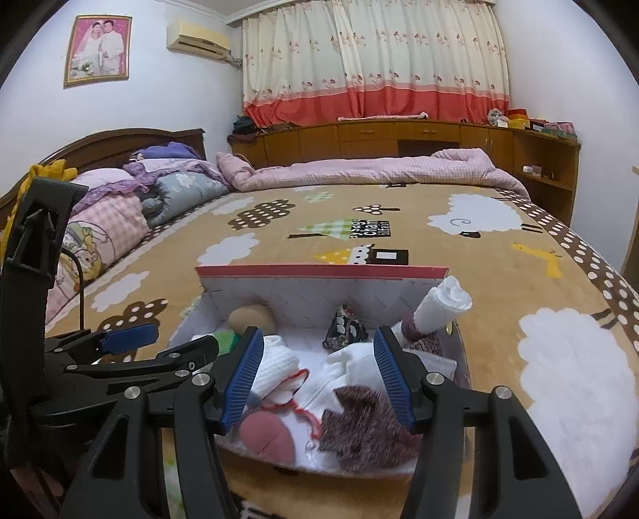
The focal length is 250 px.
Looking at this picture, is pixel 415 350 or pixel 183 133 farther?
pixel 183 133

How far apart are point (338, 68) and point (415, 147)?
3.864 feet

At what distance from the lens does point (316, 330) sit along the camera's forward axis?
0.925 feet

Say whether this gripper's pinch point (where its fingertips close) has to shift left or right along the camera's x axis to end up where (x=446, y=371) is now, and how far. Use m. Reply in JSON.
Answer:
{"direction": "right", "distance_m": 0.089}

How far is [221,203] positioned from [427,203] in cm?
86.7

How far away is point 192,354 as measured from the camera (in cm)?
13.0

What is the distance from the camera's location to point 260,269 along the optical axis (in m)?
0.248

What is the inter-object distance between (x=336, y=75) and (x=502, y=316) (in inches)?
105.10

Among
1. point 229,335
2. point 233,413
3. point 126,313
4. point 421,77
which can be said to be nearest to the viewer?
point 233,413

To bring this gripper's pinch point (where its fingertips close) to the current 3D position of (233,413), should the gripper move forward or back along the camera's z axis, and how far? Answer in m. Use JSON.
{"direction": "back", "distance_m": 0.062}

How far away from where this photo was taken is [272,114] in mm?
2245

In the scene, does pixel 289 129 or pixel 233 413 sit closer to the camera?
pixel 233 413

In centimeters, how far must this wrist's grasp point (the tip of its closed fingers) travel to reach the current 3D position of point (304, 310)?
14.5

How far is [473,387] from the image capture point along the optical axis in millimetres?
183

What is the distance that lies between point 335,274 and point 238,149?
259.6 centimetres

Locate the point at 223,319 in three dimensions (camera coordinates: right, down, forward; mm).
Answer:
(-134, 70, 315)

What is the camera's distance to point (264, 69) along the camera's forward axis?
201.7 centimetres

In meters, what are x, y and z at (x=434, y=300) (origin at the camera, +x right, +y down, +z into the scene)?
(0.082, 0.023, 0.163)

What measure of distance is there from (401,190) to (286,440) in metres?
0.825

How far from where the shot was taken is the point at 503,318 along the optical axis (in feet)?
0.813

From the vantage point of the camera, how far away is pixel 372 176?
0.930m

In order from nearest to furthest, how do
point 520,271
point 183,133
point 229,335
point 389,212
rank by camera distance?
point 229,335, point 520,271, point 389,212, point 183,133

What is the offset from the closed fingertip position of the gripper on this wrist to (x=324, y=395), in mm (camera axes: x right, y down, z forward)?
(2, 71, 59)

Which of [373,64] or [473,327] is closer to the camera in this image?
[473,327]

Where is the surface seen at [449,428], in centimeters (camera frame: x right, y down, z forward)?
(3.7, 4.5, 5.2)

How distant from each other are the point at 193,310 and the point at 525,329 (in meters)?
0.412

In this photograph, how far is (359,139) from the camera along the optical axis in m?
2.003
